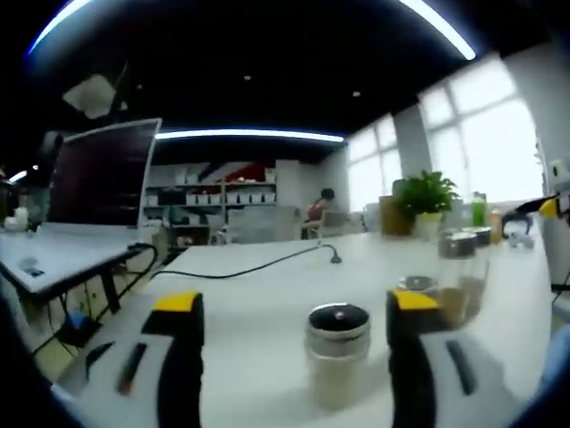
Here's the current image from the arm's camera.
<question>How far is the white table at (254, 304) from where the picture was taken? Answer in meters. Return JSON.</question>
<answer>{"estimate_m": 0.321}</answer>
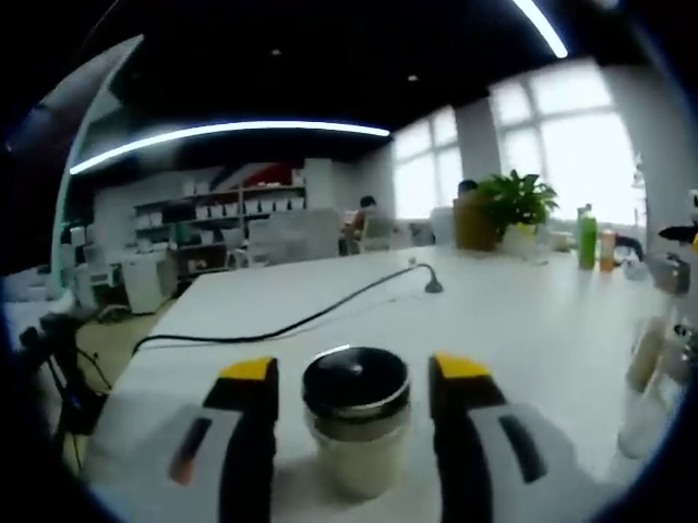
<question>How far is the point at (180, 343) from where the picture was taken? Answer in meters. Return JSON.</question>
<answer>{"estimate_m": 0.242}</answer>
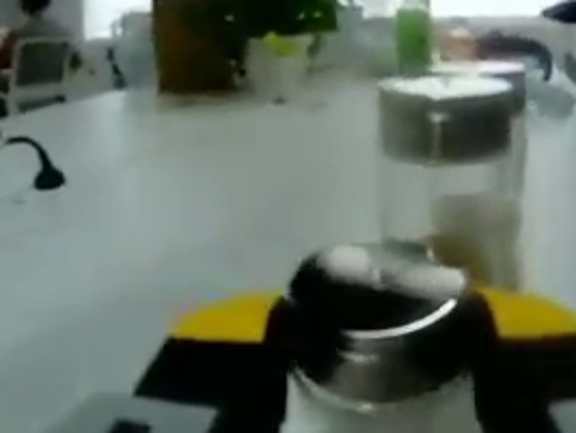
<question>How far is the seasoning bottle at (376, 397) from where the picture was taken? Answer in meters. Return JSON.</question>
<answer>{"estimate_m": 0.103}</answer>
